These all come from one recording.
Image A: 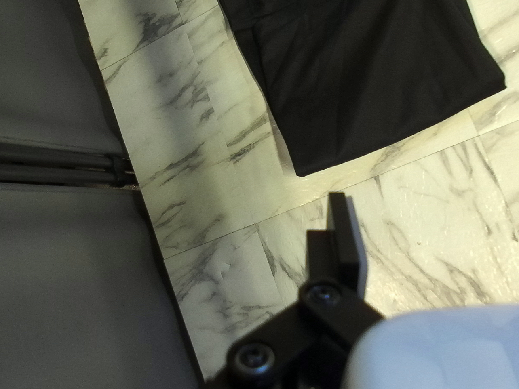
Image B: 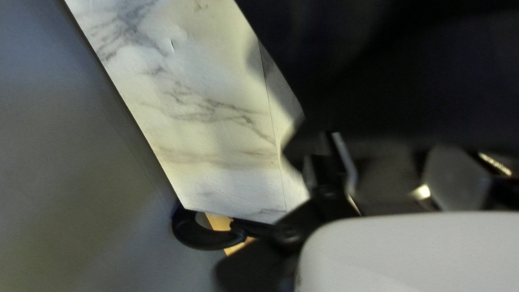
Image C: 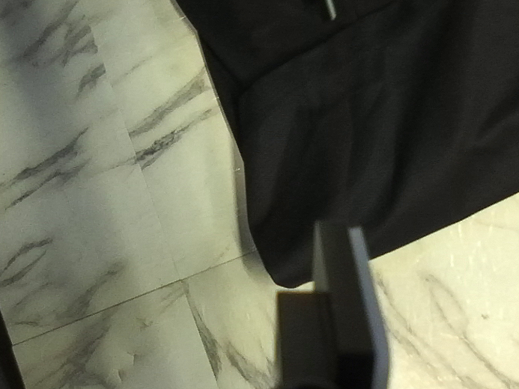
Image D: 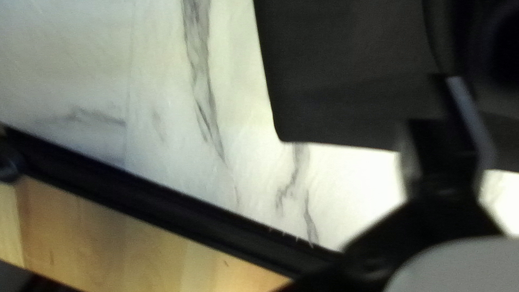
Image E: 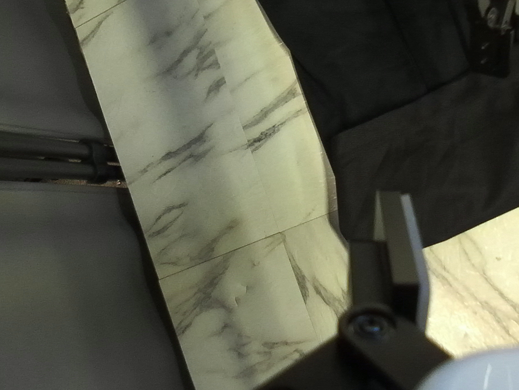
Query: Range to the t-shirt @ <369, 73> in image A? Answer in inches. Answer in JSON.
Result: {"answer_in": 21.5}
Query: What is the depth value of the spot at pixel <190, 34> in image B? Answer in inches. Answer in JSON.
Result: {"answer_in": 8.9}
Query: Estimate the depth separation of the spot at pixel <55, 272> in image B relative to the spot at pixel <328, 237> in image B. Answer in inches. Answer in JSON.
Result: {"answer_in": 7.9}
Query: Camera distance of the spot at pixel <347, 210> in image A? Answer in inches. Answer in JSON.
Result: {"answer_in": 5.0}
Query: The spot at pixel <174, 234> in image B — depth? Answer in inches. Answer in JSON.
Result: {"answer_in": 17.1}
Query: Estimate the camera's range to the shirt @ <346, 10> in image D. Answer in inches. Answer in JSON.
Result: {"answer_in": 8.6}
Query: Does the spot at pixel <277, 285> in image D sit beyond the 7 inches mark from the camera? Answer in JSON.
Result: {"answer": true}
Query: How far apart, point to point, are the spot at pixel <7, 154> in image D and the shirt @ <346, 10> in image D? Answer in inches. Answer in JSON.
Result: {"answer_in": 9.5}
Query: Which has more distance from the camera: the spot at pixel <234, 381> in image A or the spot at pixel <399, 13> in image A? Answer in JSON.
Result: {"answer": "spot at pixel <399, 13> in image A"}
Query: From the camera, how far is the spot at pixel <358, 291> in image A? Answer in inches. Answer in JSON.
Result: {"answer_in": 4.3}
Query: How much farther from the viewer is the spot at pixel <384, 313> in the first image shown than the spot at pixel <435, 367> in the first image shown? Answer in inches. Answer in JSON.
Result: {"answer_in": 18.8}
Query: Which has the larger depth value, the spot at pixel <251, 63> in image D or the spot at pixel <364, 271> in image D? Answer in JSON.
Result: {"answer": "spot at pixel <251, 63> in image D"}
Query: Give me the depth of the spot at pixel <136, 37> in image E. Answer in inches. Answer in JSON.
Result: {"answer_in": 26.9}
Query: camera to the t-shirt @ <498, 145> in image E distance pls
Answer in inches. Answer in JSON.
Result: {"answer_in": 19.6}
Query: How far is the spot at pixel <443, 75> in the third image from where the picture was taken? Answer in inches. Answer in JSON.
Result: {"answer_in": 21.1}
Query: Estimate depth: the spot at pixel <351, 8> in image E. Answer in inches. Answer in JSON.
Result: {"answer_in": 22.6}
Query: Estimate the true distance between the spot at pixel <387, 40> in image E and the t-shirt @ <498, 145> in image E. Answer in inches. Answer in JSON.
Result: {"answer_in": 5.9}
